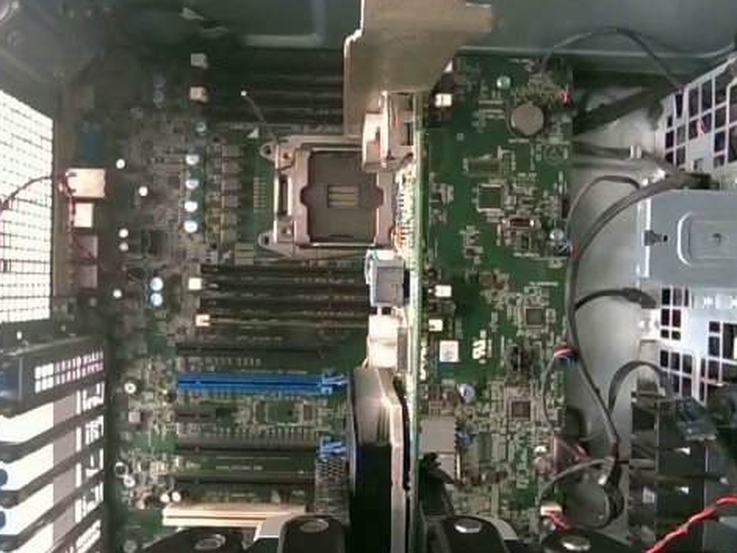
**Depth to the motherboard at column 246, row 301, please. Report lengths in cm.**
~37.7 centimeters

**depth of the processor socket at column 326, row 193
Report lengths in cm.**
~38.2 centimeters

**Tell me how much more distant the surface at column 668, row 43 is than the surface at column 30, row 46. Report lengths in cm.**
~8.9 centimeters

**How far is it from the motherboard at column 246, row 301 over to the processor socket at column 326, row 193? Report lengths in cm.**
~8.3 centimeters

